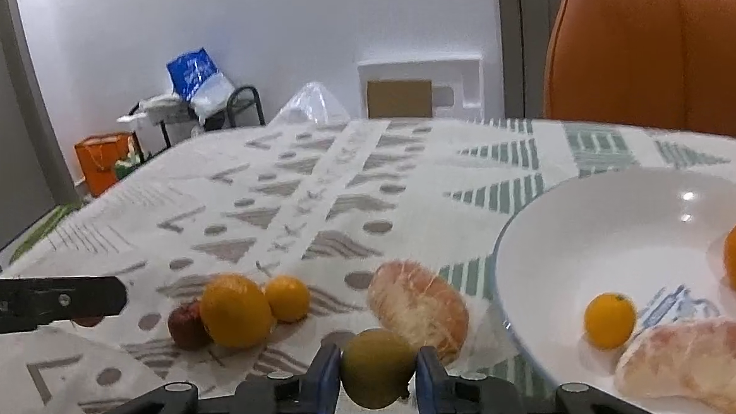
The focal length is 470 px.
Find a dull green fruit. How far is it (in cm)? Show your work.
Position in the image: (380, 362)
Edge pixels: (362, 406), (389, 331)
Apparent span = sqrt((389 - 362)^2 + (406 - 331)^2) = 80 px
True span ≈ 2.3 cm
Distance = focal length * true span / apparent span = 470 * 2.3 / 80 = 13.5 cm
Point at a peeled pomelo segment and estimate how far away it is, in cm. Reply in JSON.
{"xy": [720, 362], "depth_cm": 15.5}
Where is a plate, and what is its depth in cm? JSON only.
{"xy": [639, 234], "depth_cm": 24.8}
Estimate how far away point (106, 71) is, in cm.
203.3
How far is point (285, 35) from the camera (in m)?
1.70
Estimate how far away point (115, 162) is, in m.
2.13
